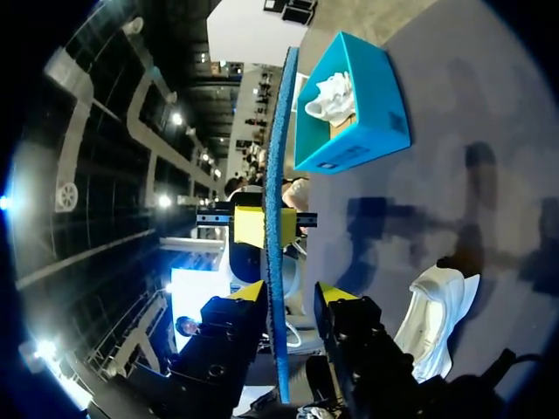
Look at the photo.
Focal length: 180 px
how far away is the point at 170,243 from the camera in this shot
550.0 centimeters

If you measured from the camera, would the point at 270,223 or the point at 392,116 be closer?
The point at 270,223

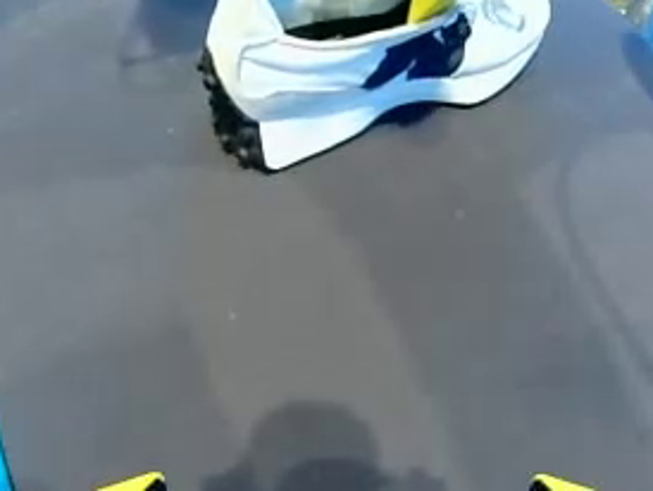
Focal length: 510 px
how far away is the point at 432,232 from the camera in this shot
30.7 centimeters

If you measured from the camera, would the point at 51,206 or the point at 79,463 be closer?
The point at 79,463

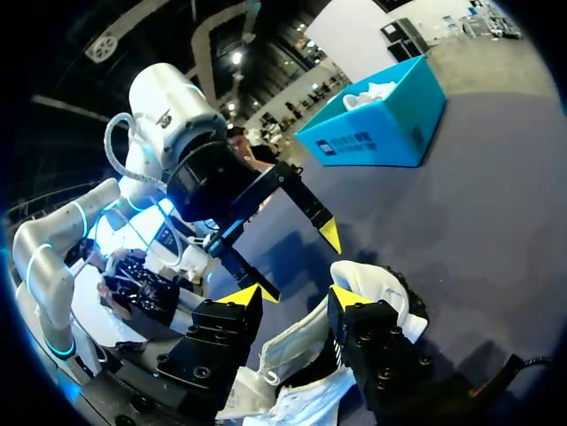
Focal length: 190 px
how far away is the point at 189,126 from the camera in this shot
15.0 centimeters

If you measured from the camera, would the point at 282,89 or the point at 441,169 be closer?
The point at 441,169

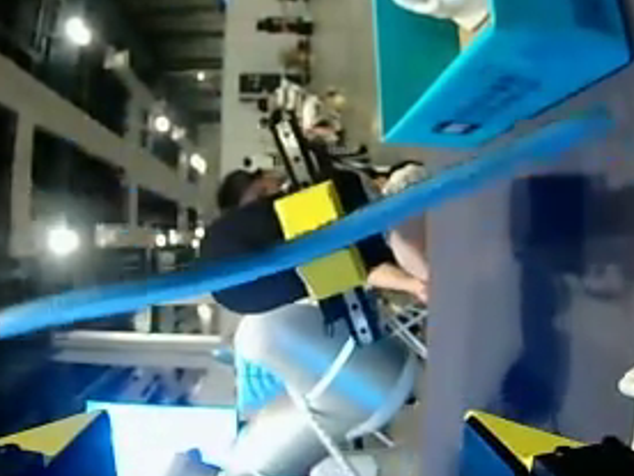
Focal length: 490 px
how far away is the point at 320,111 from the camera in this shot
595.1 centimeters

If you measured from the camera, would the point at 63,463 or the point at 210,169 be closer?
The point at 63,463

